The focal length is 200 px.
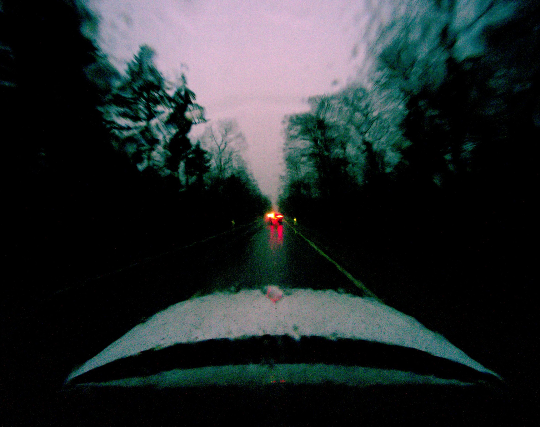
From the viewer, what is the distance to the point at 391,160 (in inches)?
580

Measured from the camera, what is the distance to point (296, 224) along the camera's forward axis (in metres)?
27.0

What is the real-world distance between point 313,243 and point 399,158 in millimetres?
8990

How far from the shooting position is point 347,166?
2383 cm

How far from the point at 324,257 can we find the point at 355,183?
1795 cm

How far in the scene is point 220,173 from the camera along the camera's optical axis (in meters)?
43.1

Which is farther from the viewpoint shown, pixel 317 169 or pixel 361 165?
pixel 317 169

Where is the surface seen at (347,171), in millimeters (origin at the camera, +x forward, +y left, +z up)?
(23703, -8656, 4731)

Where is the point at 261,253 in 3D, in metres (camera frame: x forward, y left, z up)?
(7.73, 0.46, -1.57)

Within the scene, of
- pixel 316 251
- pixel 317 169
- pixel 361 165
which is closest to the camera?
pixel 316 251

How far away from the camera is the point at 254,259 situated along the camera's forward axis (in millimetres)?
7024

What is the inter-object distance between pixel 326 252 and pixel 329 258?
1.09 meters

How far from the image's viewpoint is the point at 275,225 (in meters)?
29.6

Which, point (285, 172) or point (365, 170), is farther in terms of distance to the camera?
point (285, 172)

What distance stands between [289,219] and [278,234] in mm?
3522

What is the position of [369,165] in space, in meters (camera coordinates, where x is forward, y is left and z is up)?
(19.67, -9.28, 4.46)

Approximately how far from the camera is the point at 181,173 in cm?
2461

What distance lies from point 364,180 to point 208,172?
2332 centimetres

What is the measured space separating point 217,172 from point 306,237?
3495 centimetres

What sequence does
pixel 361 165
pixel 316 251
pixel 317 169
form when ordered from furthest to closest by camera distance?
1. pixel 317 169
2. pixel 361 165
3. pixel 316 251

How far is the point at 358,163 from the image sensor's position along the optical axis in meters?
19.4

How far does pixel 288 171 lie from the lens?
35268 millimetres
